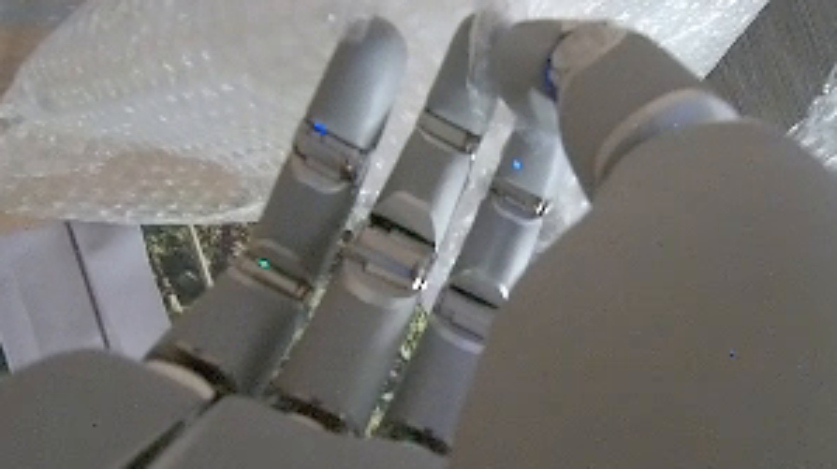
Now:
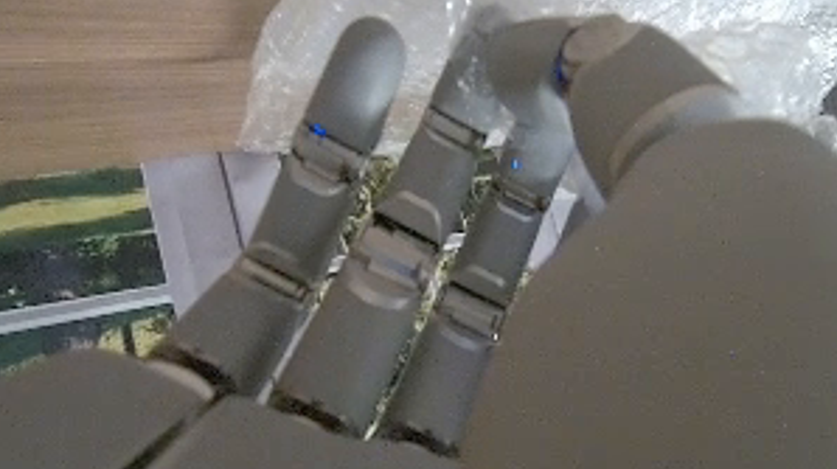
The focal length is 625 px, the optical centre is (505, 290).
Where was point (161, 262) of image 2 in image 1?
[2, 351]
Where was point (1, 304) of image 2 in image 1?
out of view
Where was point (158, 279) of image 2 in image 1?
[0, 369]
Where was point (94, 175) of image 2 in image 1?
out of view
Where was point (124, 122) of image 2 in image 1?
out of view
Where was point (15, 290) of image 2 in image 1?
out of view
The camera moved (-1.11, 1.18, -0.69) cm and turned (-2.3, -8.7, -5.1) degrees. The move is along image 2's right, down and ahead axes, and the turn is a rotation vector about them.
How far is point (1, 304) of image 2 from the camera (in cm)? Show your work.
Same point in image 1: out of view, so can't triangulate
Depth by eye ~ 41.4 cm
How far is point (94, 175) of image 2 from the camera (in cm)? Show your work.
Same point in image 1: out of view, so can't triangulate
Depth by eye ~ 45.7 cm
